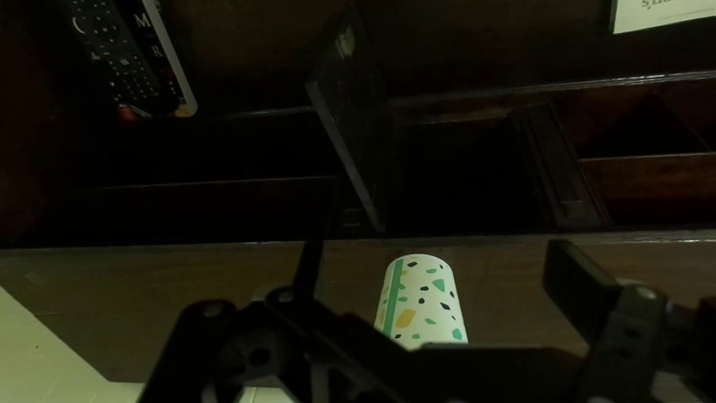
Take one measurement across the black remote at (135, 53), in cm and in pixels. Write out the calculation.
Actual size: about 9.9 cm
Edge pixels: (98, 68), (169, 40)
Apparent size = sqrt((169 - 98)^2 + (68 - 40)^2) = 76 px
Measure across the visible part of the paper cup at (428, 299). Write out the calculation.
Actual size: about 6.4 cm
Edge pixels: (378, 306), (457, 296)
Apparent size = sqrt((457 - 378)^2 + (306 - 296)^2) = 80 px
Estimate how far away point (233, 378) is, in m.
0.107
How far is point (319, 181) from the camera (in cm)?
46.0
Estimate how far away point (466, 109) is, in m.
0.533
